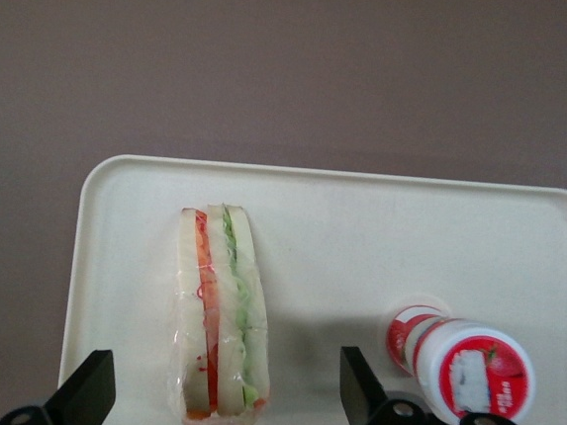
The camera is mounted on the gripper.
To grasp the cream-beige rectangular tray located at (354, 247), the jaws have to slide right.
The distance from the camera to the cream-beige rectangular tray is 11.4 in.
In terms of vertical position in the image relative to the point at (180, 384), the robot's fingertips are further up.
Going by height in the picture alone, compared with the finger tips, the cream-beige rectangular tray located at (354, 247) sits higher.
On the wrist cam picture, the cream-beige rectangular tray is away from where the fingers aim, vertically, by 0.2 in up.
